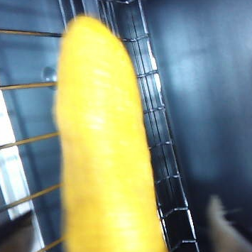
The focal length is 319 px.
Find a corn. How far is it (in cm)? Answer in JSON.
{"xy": [109, 201], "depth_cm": 12.4}
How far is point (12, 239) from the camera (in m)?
0.105
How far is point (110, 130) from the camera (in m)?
0.127
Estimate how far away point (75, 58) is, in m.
0.130
